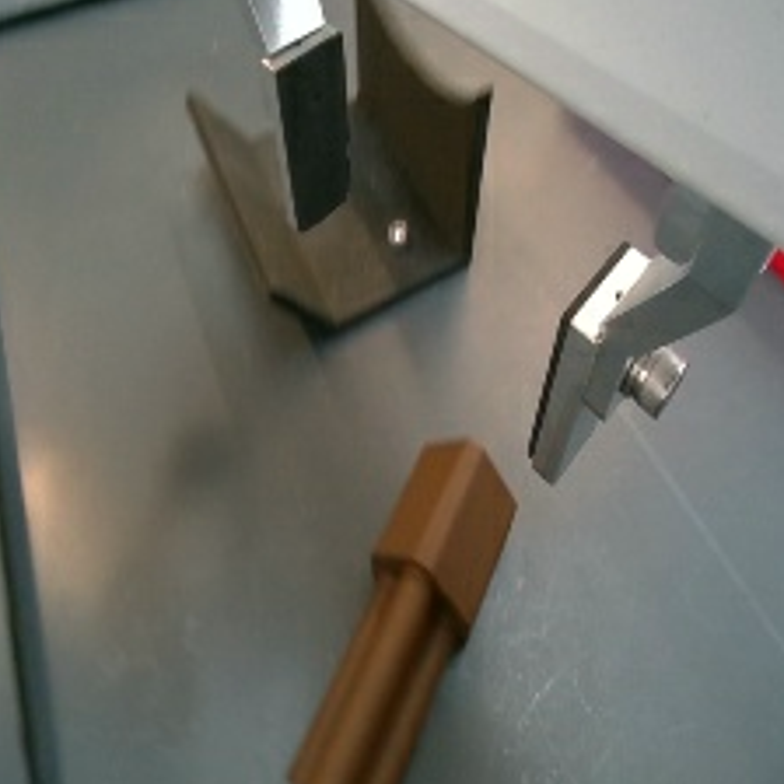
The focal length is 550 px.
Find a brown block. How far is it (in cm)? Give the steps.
Position in the image: (439, 551)
Opposite edges: (361, 622), (449, 657)
Size in the image = sqrt((449 - 361)^2 + (657 - 622)^2) = 95 px
Physical size ≈ 3.2 cm
Depth = focal length * physical size / size in the image = 550 * 3.2 / 95 = 18.5 cm
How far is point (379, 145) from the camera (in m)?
0.313
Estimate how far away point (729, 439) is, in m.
0.241
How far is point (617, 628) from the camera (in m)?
0.205
